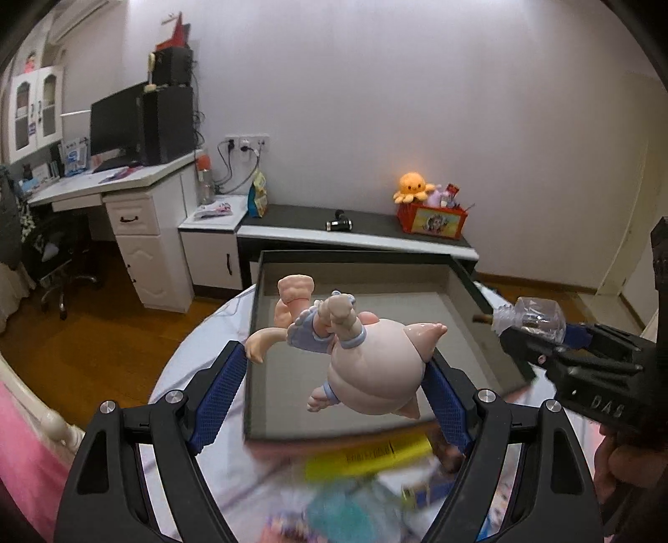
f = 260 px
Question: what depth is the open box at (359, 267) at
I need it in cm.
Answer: 35.1 cm

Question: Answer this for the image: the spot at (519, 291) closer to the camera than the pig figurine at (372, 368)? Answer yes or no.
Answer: no

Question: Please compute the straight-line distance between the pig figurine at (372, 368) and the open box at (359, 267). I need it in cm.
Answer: 26.9 cm

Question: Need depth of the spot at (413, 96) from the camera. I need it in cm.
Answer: 101.4 cm

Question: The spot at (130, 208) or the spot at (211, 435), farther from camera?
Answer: the spot at (130, 208)

